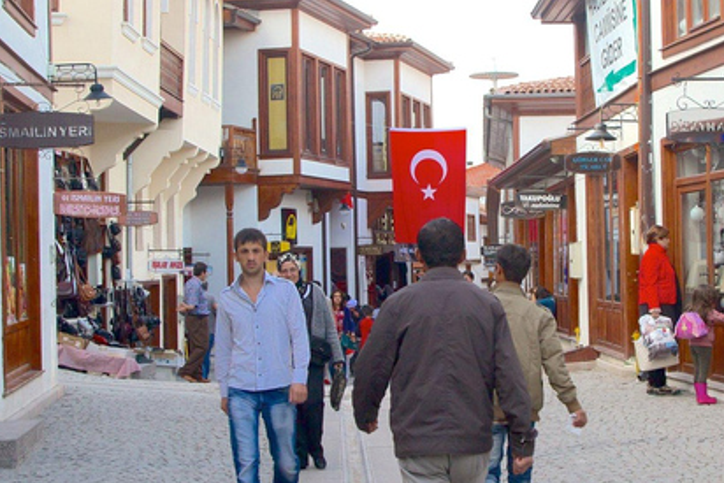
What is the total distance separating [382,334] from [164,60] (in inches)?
704

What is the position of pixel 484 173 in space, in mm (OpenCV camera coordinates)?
(6054, -3399, 64788)

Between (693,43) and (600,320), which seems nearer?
(693,43)

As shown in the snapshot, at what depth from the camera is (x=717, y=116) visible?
13.2 m

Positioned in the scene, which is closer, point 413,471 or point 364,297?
point 413,471

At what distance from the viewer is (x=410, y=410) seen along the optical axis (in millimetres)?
5089

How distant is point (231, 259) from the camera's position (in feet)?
103

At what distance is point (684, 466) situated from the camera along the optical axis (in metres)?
9.89

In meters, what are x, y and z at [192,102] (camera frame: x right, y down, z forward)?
(-3.28, -2.69, 25.17)

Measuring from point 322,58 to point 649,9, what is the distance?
19826mm

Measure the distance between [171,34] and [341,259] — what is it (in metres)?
17.0

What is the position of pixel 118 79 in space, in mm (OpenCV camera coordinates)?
(-3409, -2264, 18198)

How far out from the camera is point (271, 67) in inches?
1335

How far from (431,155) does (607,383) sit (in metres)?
4.35

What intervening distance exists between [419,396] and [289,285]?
260 cm

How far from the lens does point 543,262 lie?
30880 mm

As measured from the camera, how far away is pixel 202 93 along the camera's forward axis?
26434 mm

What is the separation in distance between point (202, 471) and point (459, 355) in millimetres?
5438

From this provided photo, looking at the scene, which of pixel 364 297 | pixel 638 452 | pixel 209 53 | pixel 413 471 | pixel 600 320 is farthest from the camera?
pixel 364 297

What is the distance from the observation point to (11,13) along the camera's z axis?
13.2 m

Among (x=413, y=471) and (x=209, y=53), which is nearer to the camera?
(x=413, y=471)

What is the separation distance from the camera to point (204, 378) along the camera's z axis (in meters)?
20.5

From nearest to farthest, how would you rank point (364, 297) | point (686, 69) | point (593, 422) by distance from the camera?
point (593, 422), point (686, 69), point (364, 297)
